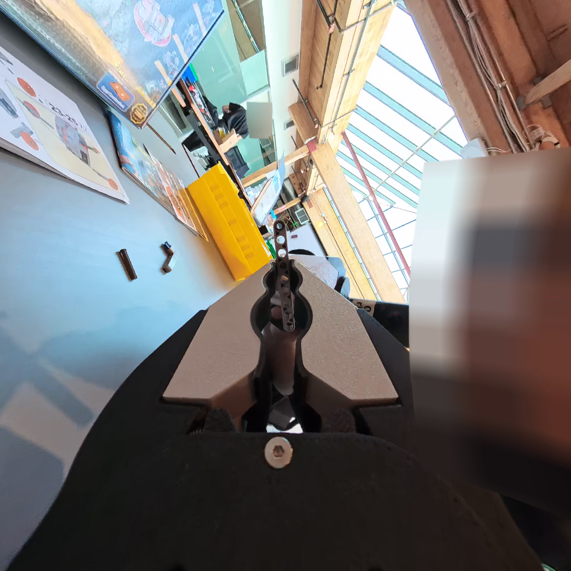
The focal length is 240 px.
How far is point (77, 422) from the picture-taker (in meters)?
0.127

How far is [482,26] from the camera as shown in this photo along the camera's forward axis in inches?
78.60

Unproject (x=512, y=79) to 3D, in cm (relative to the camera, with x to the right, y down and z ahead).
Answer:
(193.1, -175.3, 203.9)

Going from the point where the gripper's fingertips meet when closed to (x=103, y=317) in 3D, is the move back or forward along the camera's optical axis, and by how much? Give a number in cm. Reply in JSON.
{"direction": "forward", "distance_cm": 2.2}

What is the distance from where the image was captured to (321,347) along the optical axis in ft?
0.260

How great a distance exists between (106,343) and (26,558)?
149 mm

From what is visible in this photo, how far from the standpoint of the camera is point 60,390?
127mm

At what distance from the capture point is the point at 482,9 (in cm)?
202.5

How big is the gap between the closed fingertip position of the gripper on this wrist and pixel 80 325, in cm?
13.8

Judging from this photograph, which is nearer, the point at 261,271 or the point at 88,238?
the point at 261,271

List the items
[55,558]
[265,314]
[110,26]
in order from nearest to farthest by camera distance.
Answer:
[55,558] → [265,314] → [110,26]

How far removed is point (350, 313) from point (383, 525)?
0.200 ft

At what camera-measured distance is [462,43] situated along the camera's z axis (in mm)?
2047

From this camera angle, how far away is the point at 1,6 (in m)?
0.197

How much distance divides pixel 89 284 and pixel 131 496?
0.594ft

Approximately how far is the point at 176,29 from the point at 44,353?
0.429 meters

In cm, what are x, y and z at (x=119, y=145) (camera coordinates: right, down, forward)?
(-22.6, -19.0, 32.6)

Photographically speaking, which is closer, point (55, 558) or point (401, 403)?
point (55, 558)

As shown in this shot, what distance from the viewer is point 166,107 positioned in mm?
4688

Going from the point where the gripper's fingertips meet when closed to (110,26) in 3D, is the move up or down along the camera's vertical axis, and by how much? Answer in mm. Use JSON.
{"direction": "up", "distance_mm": 269}

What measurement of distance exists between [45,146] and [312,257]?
238 mm

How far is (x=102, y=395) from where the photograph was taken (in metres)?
0.146

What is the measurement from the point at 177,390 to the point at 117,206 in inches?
10.82

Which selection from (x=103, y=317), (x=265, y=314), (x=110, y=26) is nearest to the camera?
(x=265, y=314)

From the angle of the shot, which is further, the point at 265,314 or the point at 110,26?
the point at 110,26

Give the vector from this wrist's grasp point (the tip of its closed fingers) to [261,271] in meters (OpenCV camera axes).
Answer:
(-0.012, 0.007, -0.031)

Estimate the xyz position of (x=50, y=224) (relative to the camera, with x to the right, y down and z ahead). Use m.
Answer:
(-0.167, -0.043, 0.170)
